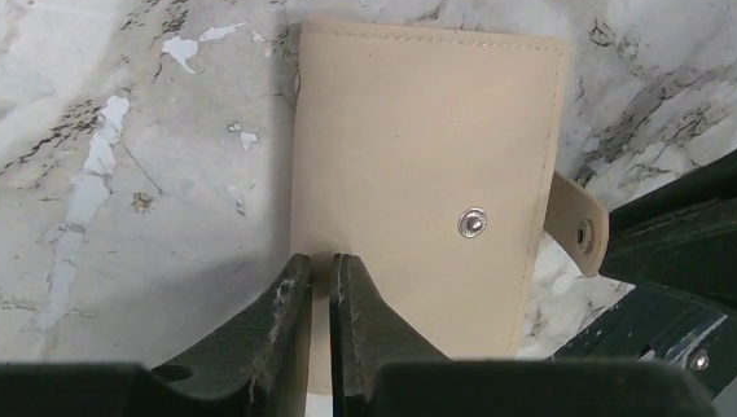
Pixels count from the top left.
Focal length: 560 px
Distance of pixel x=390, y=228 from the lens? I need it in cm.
15.4cm
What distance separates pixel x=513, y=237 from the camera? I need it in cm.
16.5cm
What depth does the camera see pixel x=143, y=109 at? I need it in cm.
13.1cm
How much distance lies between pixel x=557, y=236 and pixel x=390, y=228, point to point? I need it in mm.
61mm
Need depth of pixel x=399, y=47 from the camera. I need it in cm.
14.0cm
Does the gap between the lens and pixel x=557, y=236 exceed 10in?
nope
